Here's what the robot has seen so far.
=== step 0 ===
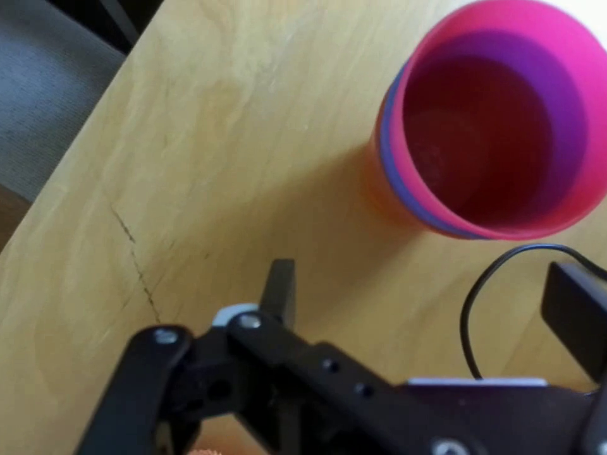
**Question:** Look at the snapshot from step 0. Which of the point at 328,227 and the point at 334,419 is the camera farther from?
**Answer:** The point at 328,227.

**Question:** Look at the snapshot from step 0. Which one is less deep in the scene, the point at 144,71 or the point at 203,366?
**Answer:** The point at 203,366.

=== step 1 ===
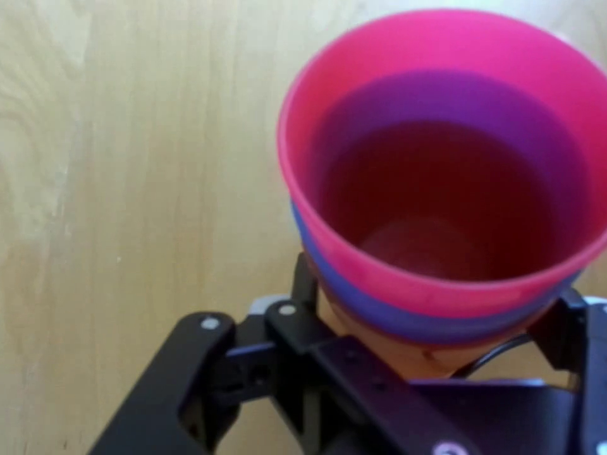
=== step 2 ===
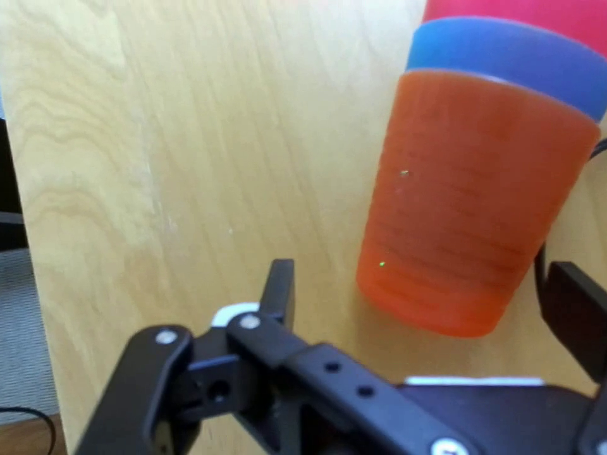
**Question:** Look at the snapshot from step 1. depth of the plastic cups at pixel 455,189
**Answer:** Around 6 in.

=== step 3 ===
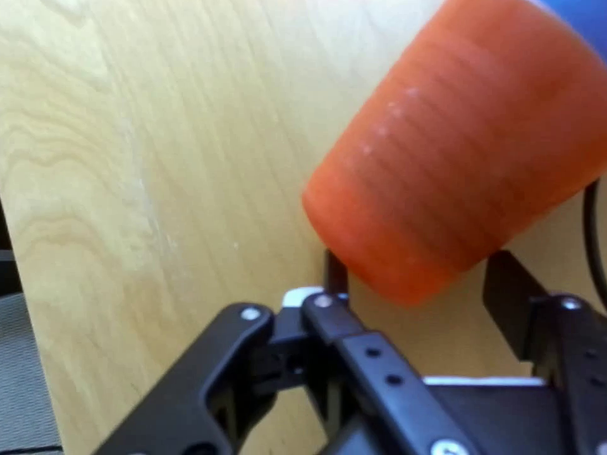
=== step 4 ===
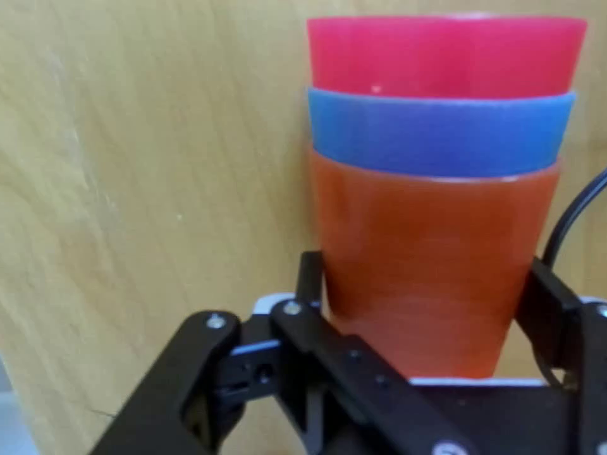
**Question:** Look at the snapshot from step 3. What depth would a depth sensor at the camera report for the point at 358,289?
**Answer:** Around 7 in.

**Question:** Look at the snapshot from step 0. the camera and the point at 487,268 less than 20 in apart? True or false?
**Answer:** True.

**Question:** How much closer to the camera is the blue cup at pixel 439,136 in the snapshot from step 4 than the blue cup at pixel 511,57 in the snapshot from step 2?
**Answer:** 1 in.

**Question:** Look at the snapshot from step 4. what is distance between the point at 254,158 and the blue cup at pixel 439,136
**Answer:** Around 4 in.

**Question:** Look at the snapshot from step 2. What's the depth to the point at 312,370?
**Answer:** Around 4 in.

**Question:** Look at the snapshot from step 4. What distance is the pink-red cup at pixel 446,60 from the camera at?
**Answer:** Around 4 in.

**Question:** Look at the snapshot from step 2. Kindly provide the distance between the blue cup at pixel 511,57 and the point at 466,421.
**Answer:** Around 4 in.

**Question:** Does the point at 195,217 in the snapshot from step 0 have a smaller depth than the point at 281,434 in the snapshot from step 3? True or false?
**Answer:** False.

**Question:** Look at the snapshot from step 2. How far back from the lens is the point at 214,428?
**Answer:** Around 9 in.

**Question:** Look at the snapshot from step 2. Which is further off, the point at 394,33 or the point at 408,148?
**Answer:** The point at 394,33.

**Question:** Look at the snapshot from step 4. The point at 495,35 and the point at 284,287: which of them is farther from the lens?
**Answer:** The point at 284,287.

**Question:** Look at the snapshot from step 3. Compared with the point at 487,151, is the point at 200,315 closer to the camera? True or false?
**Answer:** False.

